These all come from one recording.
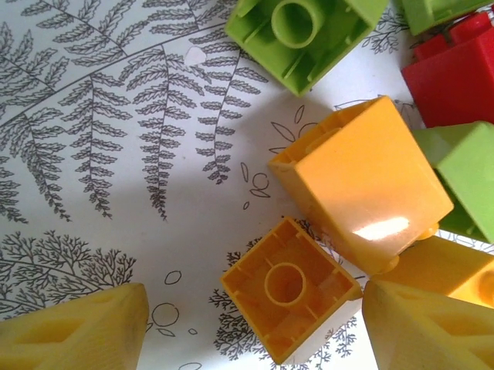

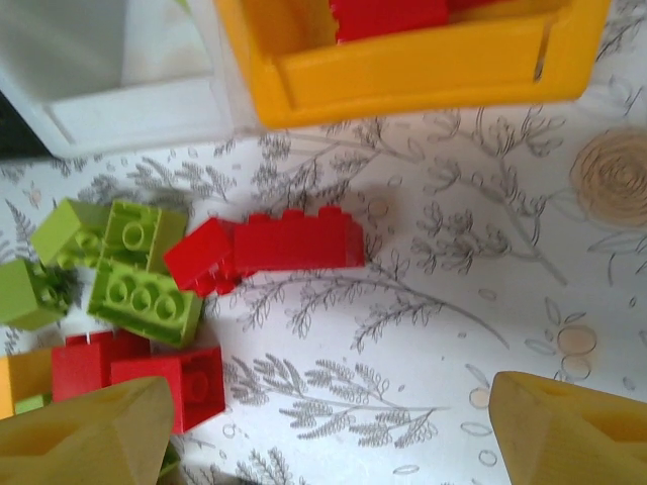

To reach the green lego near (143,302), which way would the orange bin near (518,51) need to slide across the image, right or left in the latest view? left
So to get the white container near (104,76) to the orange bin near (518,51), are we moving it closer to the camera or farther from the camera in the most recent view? closer
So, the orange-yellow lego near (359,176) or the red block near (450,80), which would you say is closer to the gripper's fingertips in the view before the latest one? orange-yellow lego
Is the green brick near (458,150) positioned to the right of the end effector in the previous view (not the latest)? yep
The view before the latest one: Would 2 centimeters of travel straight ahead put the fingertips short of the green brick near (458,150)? nope
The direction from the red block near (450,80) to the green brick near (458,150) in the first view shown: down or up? down
